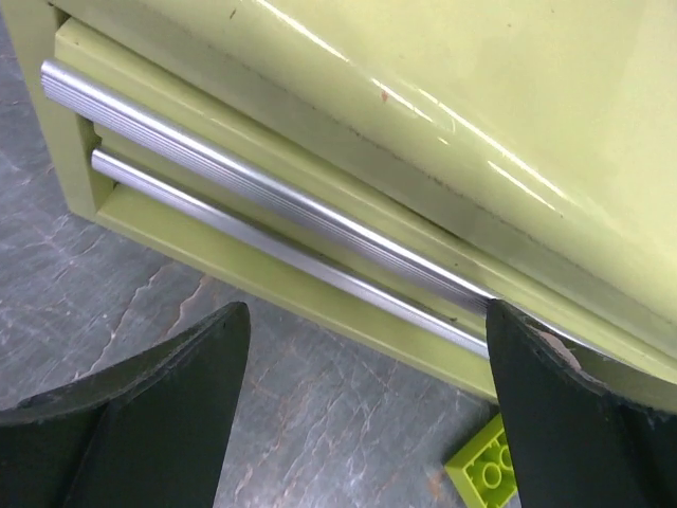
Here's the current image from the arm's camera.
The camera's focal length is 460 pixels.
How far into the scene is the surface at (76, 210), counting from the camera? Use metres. 0.230
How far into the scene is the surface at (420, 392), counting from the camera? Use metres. 0.274
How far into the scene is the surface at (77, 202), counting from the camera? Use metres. 0.221
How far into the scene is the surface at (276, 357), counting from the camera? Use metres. 0.250
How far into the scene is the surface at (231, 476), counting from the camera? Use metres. 0.224
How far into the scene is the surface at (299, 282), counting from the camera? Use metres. 0.242
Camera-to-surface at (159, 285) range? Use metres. 0.240
